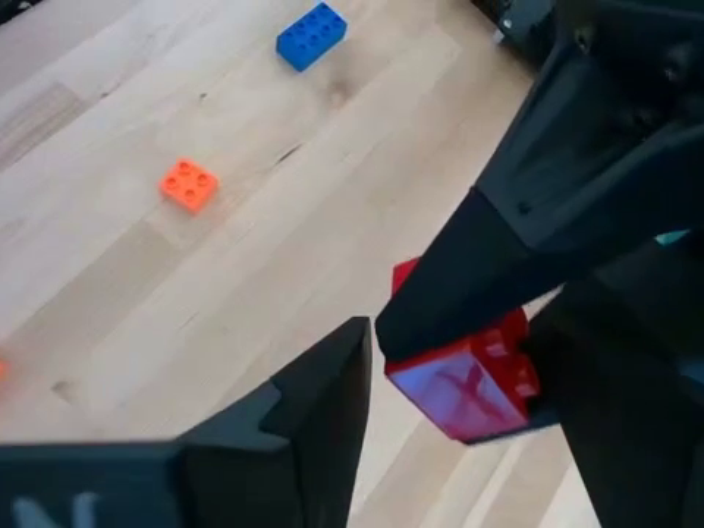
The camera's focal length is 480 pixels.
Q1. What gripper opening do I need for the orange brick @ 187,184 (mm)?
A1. Something like 37 millimetres.

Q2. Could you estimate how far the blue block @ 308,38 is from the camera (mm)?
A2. 441 millimetres, roughly.

